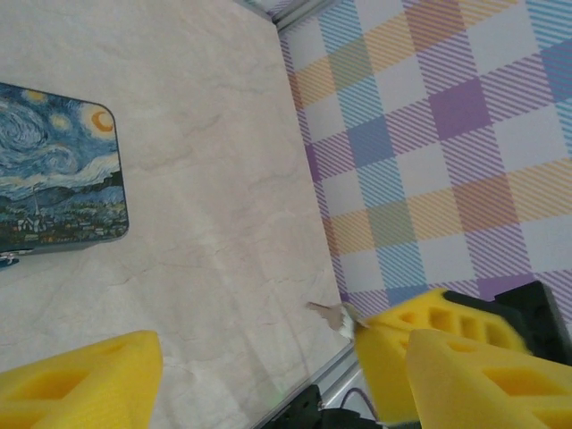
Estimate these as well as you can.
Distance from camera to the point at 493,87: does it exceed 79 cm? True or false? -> false
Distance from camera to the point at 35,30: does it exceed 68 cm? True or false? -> false
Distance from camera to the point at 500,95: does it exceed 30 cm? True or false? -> true
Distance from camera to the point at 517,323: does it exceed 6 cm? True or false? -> true
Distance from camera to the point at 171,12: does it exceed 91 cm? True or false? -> false
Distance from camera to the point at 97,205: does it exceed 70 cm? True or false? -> false
